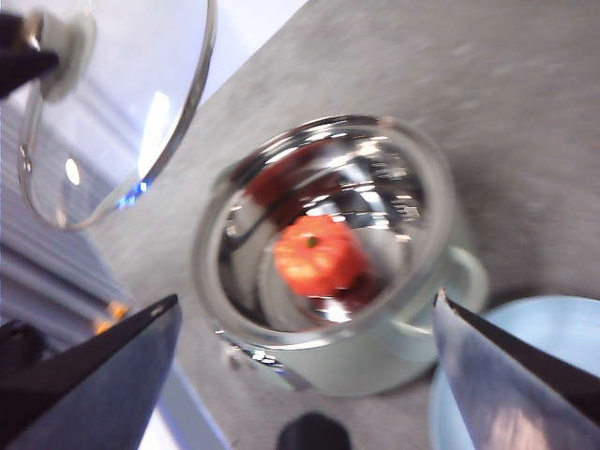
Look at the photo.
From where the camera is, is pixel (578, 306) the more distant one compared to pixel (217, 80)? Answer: no
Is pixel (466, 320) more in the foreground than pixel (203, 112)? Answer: yes
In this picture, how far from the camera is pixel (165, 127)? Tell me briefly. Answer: The camera is 0.264 m from pixel (165, 127).
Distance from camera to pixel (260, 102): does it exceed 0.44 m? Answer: yes
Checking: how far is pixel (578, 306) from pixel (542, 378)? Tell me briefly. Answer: It's about 0.303 m.
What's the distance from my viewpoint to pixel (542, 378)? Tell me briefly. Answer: About 0.084 m from the camera.
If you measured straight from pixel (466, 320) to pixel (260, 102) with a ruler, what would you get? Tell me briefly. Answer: 0.695 m
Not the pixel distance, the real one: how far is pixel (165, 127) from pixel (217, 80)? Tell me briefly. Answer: Roughly 0.676 m in a straight line.
